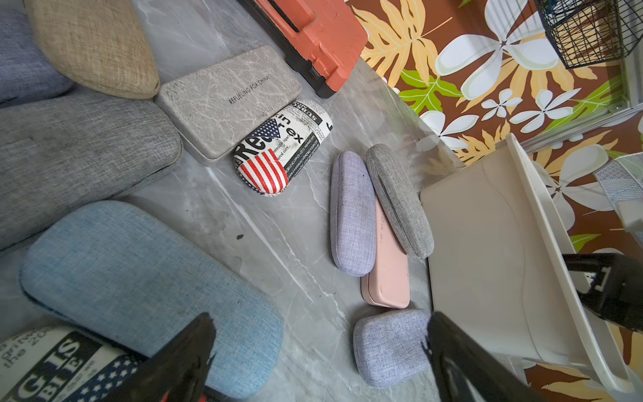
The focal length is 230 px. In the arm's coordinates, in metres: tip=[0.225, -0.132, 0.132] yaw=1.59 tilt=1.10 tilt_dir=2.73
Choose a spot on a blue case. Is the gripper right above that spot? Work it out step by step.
Blue case: at (139, 289)
Spot straight below the gripper: (239, 324)
Offset right in the image ≈ -0.062 m
Offset up in the image ≈ 0.017 m
Image right, in the arm's axes = (cos(yaw), sin(yaw)) = (cos(1.59), sin(1.59)) = (-0.019, 1.000)
Image up, in the arm's axes = (-sin(yaw), cos(yaw)) = (-1.000, -0.019)
Move = offset right * image right + offset up * image up = -0.062 * (-0.019, 1.000) + 0.017 * (-1.000, -0.019) = (-0.016, -0.062) m
Goal = tip + move = (0.225, -0.132) + (-0.016, -0.062) = (0.209, -0.194) m
Length of the move = sqrt((-0.016)^2 + (-0.062)^2) = 0.064 m
Lined up (within 0.02 m)? 0.064 >= 0.02, so no
